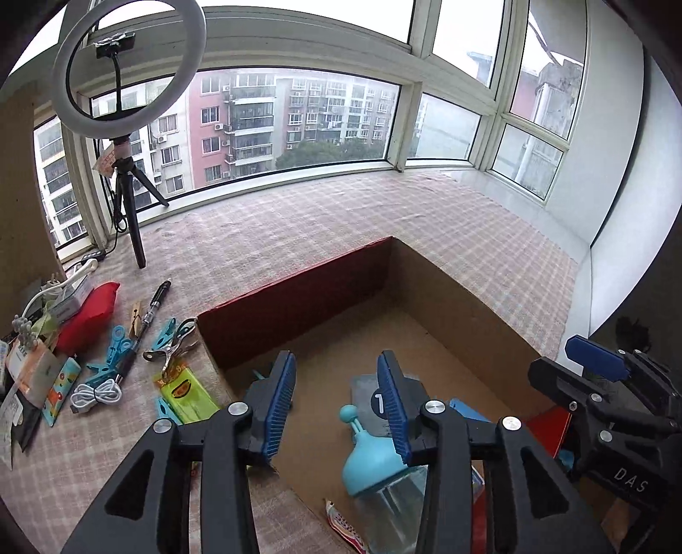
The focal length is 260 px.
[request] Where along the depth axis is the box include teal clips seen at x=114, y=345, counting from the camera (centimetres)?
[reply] 22.0
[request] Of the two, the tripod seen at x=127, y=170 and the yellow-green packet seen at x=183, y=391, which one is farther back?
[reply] tripod
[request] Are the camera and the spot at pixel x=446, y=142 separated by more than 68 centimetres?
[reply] Yep.
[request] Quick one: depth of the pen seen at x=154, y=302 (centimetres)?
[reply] 29.2
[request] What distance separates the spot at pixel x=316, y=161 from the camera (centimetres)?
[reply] 67.7
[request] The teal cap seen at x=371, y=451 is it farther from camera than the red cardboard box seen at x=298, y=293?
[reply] Nope.
